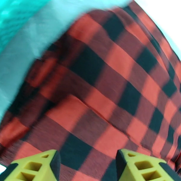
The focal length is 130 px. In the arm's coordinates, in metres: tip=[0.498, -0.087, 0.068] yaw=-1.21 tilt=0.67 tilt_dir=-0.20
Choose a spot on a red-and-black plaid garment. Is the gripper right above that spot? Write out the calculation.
Red-and-black plaid garment: pixel (115, 89)
Where the gripper would land: (72, 137)
Offset right in the image: about 0.058 m
Offset up in the image: about 0.059 m
Image right, in the arm's axes = (cos(yaw), sin(yaw)) = (cos(-1.21), sin(-1.21)) = (0.353, -0.936)
Image up, in the arm's axes = (-sin(yaw), cos(yaw)) = (0.936, 0.353)
Move = offset right * image right + offset up * image up = 0.058 * (0.353, -0.936) + 0.059 * (0.936, 0.353) = (0.076, -0.033) m
New position = tip + move = (0.498, -0.087) + (0.076, -0.033) = (0.574, -0.120) m
Distance to move = sqrt(0.076^2 + (-0.033)^2) = 0.083 m
Lined up (within 0.02 m)? 0.083 >= 0.02, so no
